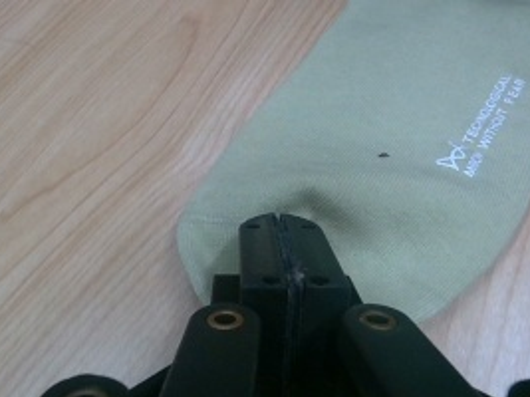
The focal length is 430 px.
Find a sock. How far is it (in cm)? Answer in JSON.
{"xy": [392, 147], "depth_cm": 10.8}
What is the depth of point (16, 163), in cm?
14.1
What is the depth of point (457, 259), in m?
0.094
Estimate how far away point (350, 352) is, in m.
0.068
